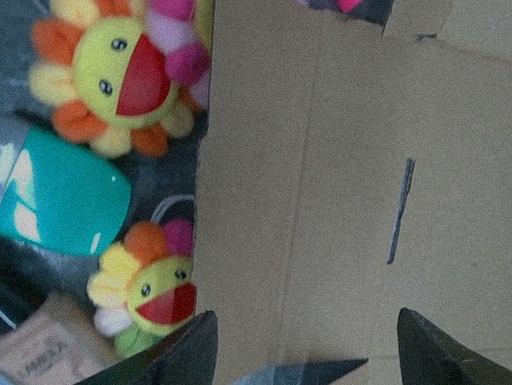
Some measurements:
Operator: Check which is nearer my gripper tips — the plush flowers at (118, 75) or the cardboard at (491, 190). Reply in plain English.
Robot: Comparing distances from the fingertips to the plush flowers at (118, 75) and to the cardboard at (491, 190), the shorter one belongs to the plush flowers.
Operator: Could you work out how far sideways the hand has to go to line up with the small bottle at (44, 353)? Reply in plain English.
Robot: Measured sideways from the fingers, the position of the small bottle at (44, 353) is 10.4 cm left.
